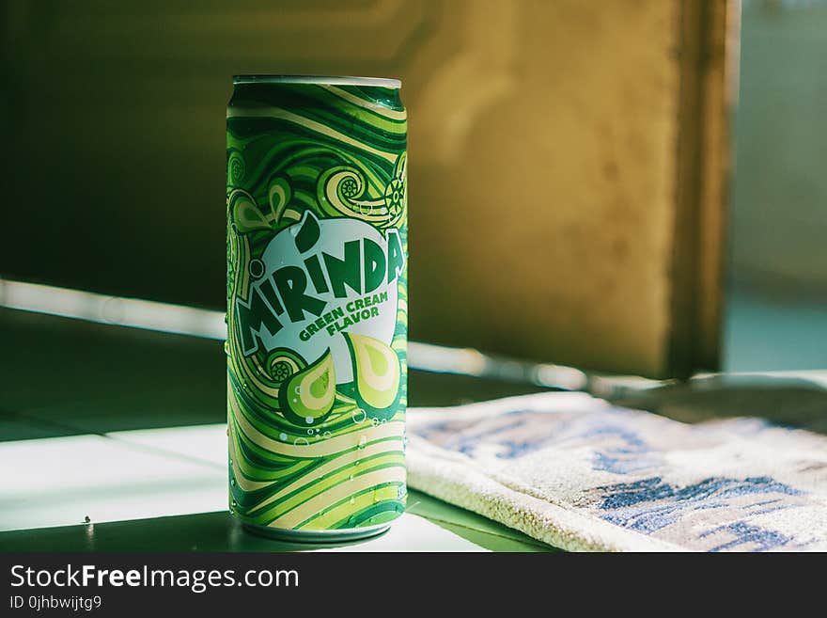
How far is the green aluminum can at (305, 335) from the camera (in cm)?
54.2
